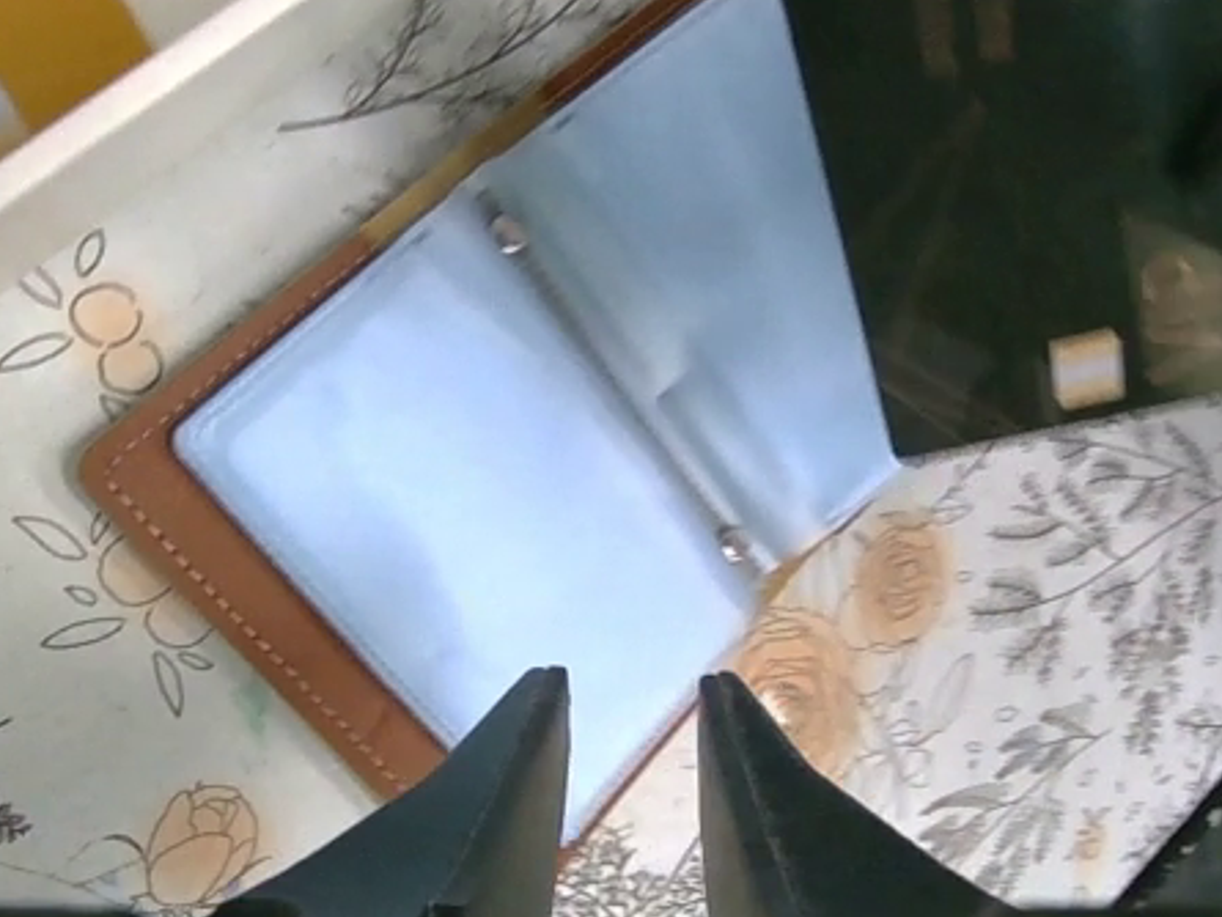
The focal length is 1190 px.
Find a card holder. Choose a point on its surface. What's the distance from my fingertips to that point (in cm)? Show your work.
Where the fingertips would meet: at (634, 691), depth ≈ 14.9 cm
Card holder: at (487, 468), depth ≈ 19.4 cm
Ahead = object depth − fingertip depth = 19.4 − 14.9 = 4.5 cm
Right of the fingertips ≈ -2.5 cm
Down from the fingertips ≈ -3.1 cm
Distance = √(ahead² + right² + down²) = √(4.5² + (-2.5)² + (-3.1)²) = 6.0 cm
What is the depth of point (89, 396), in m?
0.169
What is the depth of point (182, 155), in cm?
17.2
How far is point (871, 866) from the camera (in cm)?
8.5
